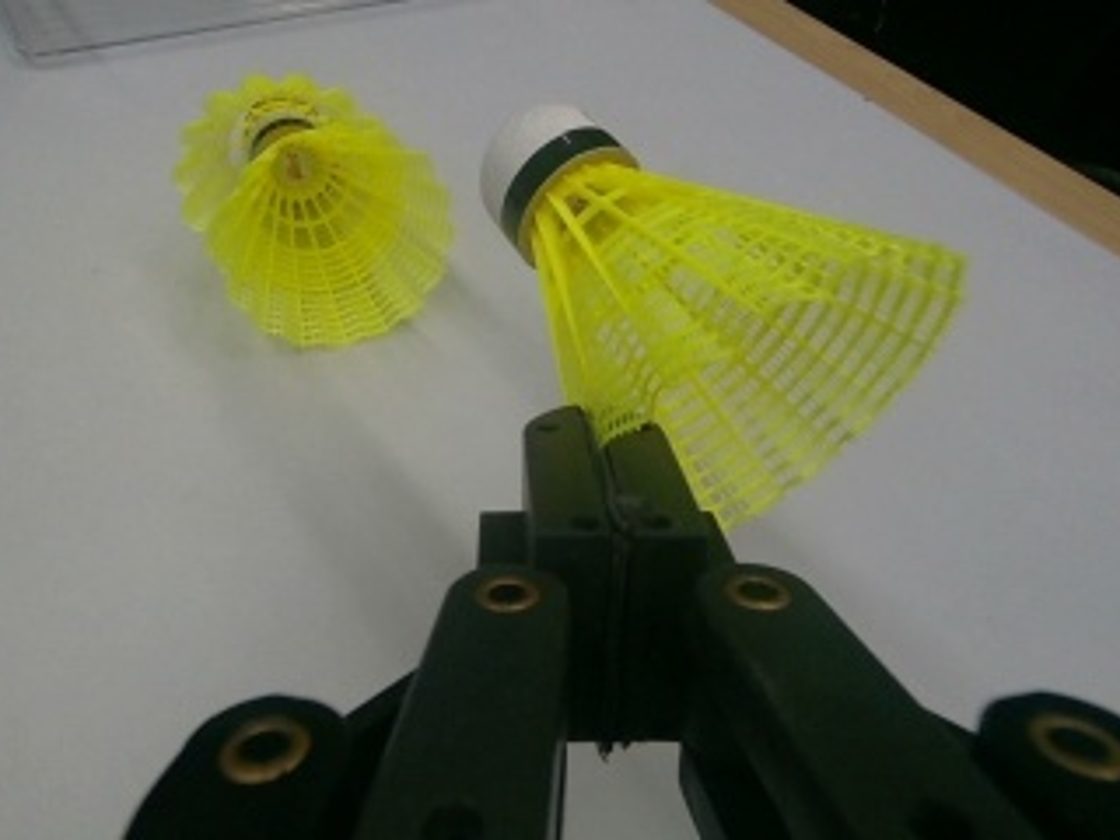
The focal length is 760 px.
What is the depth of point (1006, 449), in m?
0.237
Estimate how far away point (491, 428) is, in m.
0.215
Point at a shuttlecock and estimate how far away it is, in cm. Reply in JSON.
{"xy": [316, 201], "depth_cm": 24.7}
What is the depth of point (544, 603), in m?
0.069
